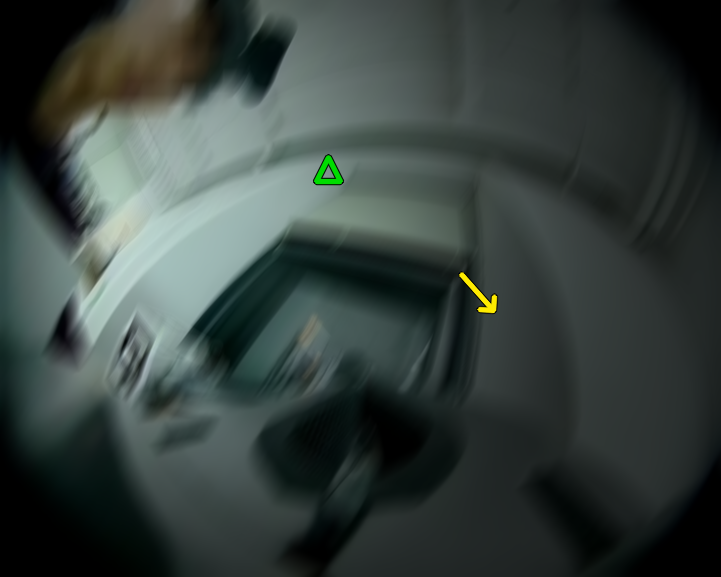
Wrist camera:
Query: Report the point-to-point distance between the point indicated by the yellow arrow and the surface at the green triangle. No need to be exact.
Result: ~100 cm.
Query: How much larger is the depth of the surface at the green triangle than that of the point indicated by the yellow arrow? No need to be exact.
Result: ~56 cm.
